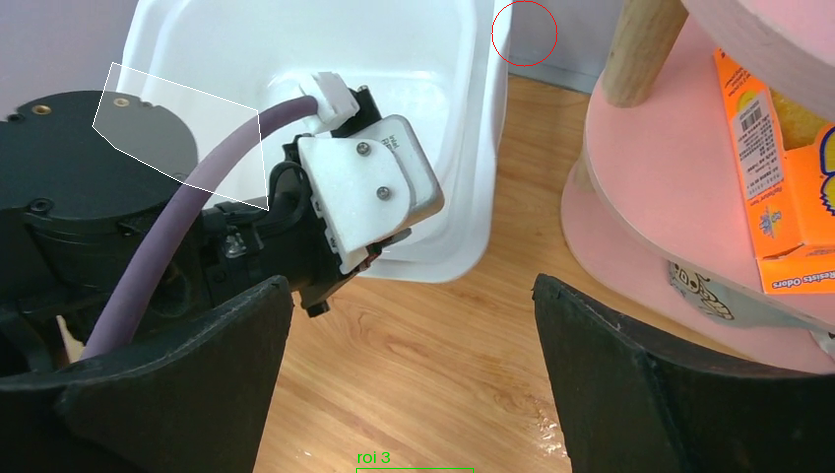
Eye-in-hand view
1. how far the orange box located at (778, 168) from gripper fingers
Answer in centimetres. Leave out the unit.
20.1
